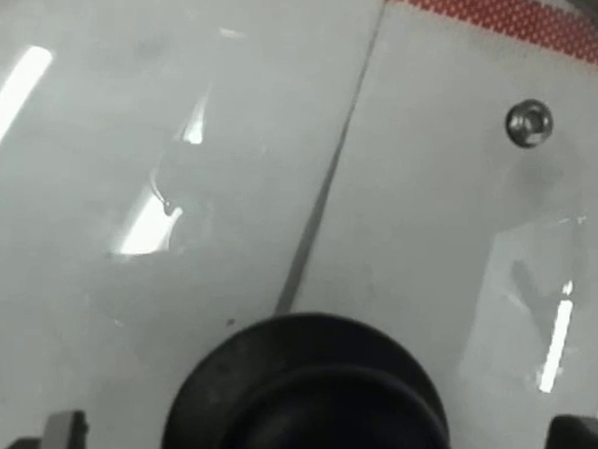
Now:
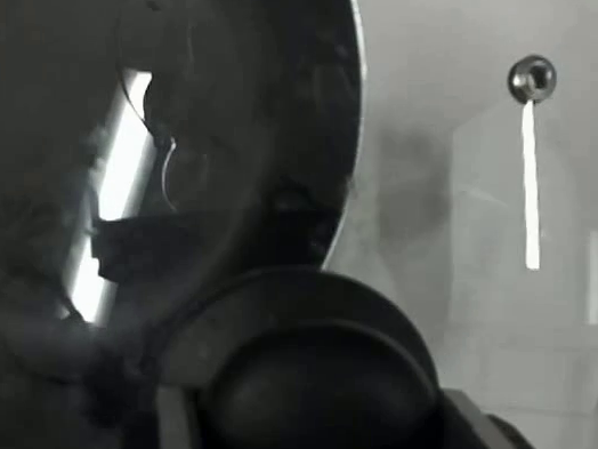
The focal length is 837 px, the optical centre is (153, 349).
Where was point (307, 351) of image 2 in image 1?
moved
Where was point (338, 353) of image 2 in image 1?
moved
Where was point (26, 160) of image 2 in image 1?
out of view
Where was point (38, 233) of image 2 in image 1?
out of view
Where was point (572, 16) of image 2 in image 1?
[165, 124]
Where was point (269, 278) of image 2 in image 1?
moved
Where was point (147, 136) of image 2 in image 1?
out of view
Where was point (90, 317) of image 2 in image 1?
out of view
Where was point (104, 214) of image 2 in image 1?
out of view
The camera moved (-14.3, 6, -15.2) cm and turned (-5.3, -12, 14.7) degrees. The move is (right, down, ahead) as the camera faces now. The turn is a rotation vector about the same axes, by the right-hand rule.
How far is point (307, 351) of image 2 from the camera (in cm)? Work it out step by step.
Match in image 1: it moved, so can't triangulate
Depth by eye ≈ 15.6 cm
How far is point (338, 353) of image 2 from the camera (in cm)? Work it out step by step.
Match in image 1: it moved, so can't triangulate
Depth by eye ≈ 15.6 cm
